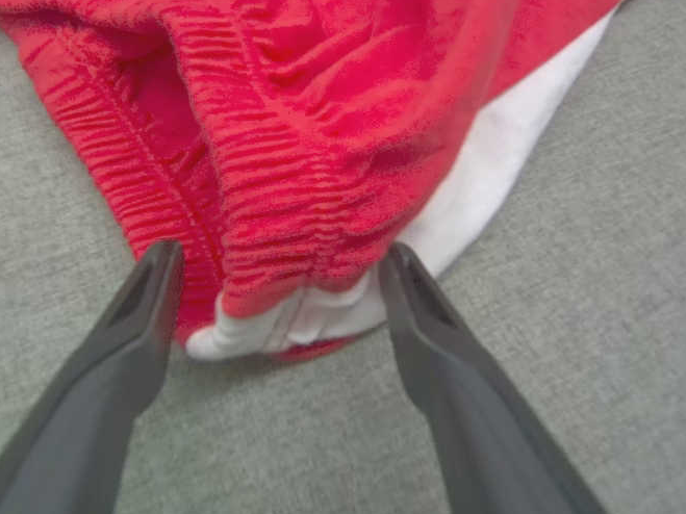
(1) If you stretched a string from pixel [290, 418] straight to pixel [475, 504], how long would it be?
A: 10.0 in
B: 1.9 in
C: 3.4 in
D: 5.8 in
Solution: B
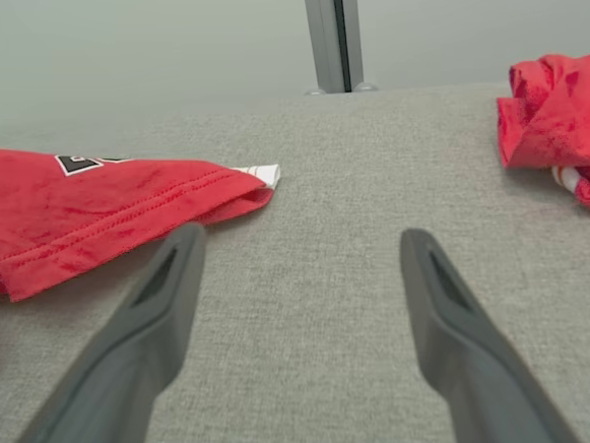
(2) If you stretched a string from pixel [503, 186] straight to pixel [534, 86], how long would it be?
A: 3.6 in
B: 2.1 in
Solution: B
